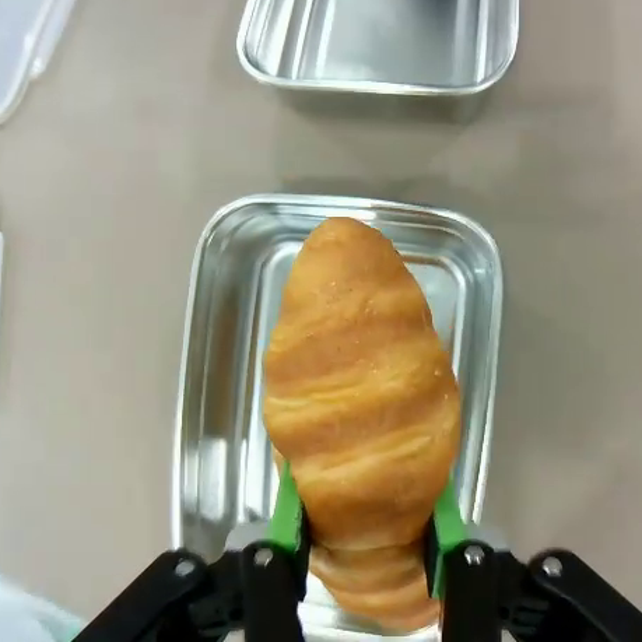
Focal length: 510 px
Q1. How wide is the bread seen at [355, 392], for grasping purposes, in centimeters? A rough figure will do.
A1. 5

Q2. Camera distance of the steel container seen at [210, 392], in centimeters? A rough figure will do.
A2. 22

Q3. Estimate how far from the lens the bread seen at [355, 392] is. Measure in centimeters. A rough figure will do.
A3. 11

